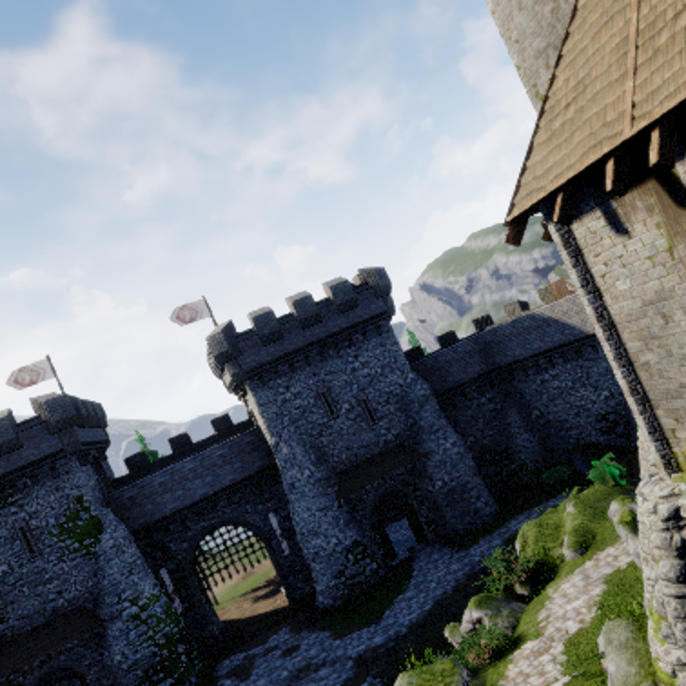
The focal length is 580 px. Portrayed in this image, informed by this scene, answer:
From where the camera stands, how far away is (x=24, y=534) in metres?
31.0

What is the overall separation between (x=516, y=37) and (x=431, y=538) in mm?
29041

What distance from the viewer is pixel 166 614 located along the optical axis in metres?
31.8

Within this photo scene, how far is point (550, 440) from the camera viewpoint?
125 feet

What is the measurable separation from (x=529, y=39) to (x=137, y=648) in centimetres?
3252

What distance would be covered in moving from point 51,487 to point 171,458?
28.2ft

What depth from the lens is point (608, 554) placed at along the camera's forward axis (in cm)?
1956

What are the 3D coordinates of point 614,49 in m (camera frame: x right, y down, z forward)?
(4.19, -4.49, 8.78)

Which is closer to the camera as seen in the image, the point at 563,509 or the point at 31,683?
the point at 563,509

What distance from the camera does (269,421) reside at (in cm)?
3461

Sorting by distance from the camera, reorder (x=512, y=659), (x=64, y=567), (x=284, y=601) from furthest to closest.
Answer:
(x=284, y=601) → (x=64, y=567) → (x=512, y=659)

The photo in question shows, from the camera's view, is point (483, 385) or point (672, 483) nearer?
point (672, 483)

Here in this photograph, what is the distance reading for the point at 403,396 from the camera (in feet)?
120

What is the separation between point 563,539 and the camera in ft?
73.8

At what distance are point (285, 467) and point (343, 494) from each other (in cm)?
377

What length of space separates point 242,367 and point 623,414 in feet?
75.8

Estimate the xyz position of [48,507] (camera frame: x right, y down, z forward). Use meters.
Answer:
(-15.53, 8.76, 31.50)

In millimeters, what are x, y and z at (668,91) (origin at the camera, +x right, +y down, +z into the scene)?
(4235, -3243, 7358)

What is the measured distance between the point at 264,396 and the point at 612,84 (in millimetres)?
28431

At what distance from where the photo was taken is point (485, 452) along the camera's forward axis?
39.2 metres

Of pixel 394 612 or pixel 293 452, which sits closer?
pixel 394 612

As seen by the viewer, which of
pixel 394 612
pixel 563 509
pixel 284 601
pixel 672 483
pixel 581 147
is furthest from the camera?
pixel 284 601

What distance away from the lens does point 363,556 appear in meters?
33.7
